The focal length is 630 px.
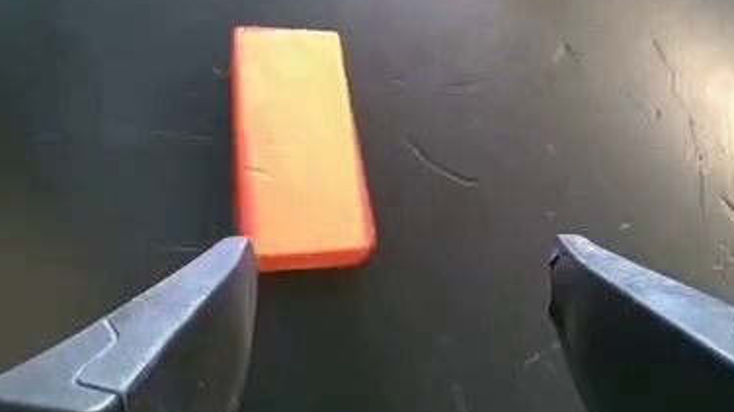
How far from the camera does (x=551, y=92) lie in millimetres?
199

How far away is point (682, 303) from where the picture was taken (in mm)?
79

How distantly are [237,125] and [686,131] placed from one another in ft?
0.48

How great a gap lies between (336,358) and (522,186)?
0.240 feet

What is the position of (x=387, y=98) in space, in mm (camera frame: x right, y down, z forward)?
(6, -31, 181)

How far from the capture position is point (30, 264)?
0.462 ft

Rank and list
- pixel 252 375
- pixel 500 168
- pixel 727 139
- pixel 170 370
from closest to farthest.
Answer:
pixel 170 370 → pixel 252 375 → pixel 500 168 → pixel 727 139

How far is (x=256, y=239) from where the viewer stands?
14.2 cm

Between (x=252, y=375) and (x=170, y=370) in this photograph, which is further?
(x=252, y=375)

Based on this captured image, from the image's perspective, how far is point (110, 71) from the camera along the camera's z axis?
0.16 meters

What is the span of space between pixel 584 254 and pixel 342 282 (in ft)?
0.25

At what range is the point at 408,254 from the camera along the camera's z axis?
0.550 feet

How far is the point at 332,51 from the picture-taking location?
167 millimetres

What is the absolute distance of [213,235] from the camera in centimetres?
15.5

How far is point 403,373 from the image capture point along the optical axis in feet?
0.52

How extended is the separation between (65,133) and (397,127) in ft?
0.28

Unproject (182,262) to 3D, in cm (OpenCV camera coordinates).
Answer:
(-4.4, 1.3, 15.0)

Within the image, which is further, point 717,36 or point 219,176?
point 717,36

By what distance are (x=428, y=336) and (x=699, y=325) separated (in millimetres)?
93

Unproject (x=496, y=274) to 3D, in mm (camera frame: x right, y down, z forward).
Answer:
(34, 18, 173)

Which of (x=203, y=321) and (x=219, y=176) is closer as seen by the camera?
(x=203, y=321)

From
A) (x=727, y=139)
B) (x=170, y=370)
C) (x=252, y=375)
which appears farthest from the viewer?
(x=727, y=139)
